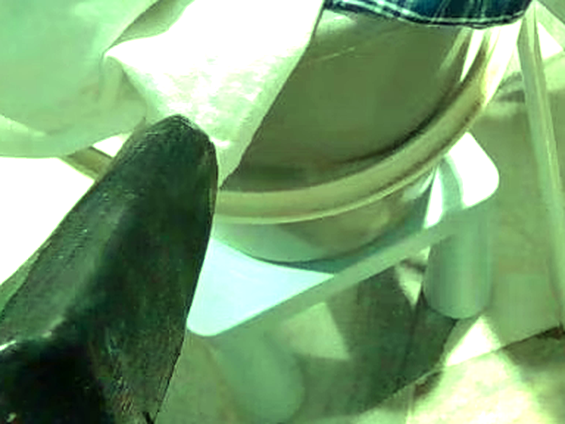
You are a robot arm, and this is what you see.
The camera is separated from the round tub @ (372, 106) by 287 millimetres.
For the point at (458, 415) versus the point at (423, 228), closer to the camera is the point at (423, 228).
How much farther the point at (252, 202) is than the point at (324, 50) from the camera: 98 millimetres.
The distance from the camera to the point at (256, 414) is 707 millimetres.
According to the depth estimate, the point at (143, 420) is 78 millimetres from the camera.
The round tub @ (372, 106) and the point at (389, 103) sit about 11 millimetres from each other.
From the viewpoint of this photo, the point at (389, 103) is 293 millimetres away.
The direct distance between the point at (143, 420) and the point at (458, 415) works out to 699 millimetres.
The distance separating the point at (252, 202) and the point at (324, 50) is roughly 115 millimetres.
